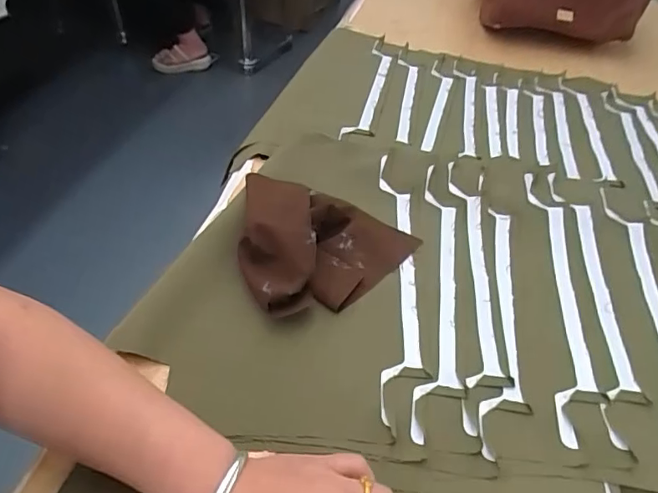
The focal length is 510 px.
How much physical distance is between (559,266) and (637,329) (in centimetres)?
8.9

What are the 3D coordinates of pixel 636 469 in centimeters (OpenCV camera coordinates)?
(22.5, 16.3, 38.2)

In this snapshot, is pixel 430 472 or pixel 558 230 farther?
pixel 558 230

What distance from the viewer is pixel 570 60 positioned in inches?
33.70

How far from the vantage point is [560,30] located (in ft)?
2.774

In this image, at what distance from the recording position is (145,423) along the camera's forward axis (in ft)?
0.995

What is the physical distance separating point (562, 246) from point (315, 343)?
0.283 metres

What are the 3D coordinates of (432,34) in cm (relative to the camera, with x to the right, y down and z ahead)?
(18.3, -37.6, 91.4)

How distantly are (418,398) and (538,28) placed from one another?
705 millimetres

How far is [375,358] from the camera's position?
1.447ft

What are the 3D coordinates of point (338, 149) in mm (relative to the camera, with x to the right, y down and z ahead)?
(11, -118, 619)

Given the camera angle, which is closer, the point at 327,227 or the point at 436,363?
the point at 436,363

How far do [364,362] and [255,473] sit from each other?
0.155 m

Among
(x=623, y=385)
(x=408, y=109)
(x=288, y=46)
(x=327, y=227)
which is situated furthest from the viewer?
(x=288, y=46)

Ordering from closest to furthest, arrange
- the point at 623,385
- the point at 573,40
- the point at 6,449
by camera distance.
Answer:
1. the point at 6,449
2. the point at 623,385
3. the point at 573,40

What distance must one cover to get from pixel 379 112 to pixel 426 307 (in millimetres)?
321

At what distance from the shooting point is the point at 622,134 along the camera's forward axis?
0.689m

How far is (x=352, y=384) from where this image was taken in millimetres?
424

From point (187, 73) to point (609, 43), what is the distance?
1.760 m

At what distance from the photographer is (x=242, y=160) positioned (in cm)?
63.7

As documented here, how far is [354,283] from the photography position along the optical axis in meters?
0.485

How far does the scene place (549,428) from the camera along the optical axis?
407 millimetres

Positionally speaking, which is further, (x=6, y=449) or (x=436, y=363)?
(x=436, y=363)
